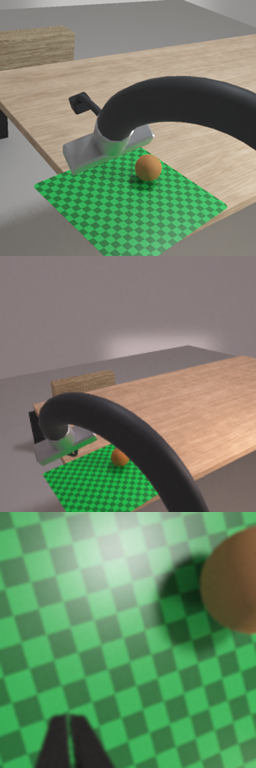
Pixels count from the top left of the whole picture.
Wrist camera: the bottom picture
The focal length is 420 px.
Seen from the camera, the spot at pixel 166,702 lies at a depth of 29.4 cm.
The depth of the spot at pixel 96,715 is 26.9 cm.
The 3D distance between the spot at pixel 30,529 and the spot at pixel 27,671 comes to 8.6 cm.
The camera depth at the spot at pixel 27,671 is 24.9 cm.
By my estimate, the spot at pixel 30,529 is 25.4 cm from the camera.
Between the spot at pixel 96,715 and the spot at pixel 166,702, the distance is 5.2 cm.
